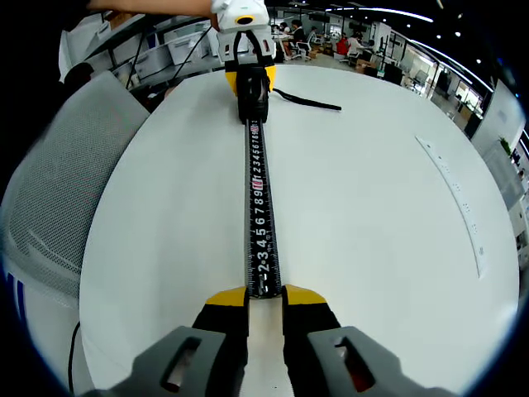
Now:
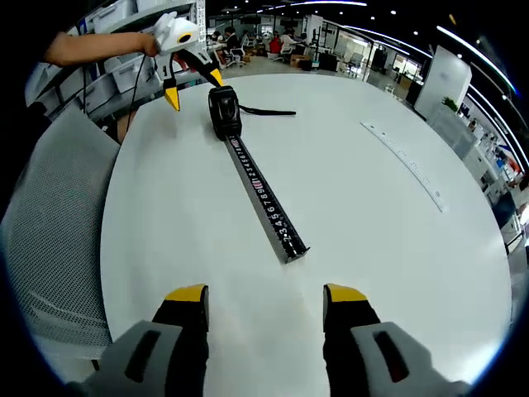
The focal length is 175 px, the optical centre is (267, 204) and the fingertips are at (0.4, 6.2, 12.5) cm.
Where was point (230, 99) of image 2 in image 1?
[255, 78]
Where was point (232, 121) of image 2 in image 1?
[258, 104]
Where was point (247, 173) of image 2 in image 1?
[252, 166]
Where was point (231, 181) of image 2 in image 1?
[236, 169]
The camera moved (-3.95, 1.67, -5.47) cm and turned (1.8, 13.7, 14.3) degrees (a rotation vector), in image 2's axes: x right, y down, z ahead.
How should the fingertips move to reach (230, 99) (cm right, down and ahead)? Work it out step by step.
In image 1: (255, 78)
Lens distortion: significant, but it mostly cancels in the depth
With the camera's turn undone = (255, 78) rotated by (-1.8, -13.7, -14.3) degrees = (180, 90)
Parallax in x = 180 - 230 = -50 px
Pixels from centre = 180 - 267 = -87 px
Depth = (focal length × move right - pixels from centre × move ahead) / parallax = (175 × (-3.95) - (-87) × (-5.47)) / (-50) = (-691.25 - 475.89) / (-50) = -1167.14 / (-50) = 23.3 cm
Right of the camera ≈ -5.8 cm
Down from the camera ≈ -16.4 cm
From the fingertips = (right, down, depth) - fingertips = (-5.8, -16.4, 23.3) - (0.4, 6.2, 12.5) = (-6.2, -22.6, 10.8) cm
Between the fingers? no
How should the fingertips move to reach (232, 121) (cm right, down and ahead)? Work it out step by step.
In image 1: (258, 104)
Lens distortion: significant, but it mostly cancels in the depth
With the camera's turn undone = (258, 104) rotated by (-1.8, -13.7, -14.3) degrees = (190, 116)
Parallax in x = 190 - 232 = -42 px
Pixels from centre = 190 - 267 = -77 px
Depth = (focal length × move right - pixels from centre × move ahead) / parallax = (175 × (-3.95) - (-77) × (-5.47)) / (-42) = (-691.25 - 421.19) / (-42) = -1112.44 / (-42) = 26.5 cm
Right of the camera ≈ -5.8 cm
Down from the camera ≈ -13.9 cm
From the fingertips = (right, down, depth) - fingertips = (-5.8, -13.9, 26.5) - (0.4, 6.2, 12.5) = (-6.2, -20.1, 14.0) cm
Between the fingers? no
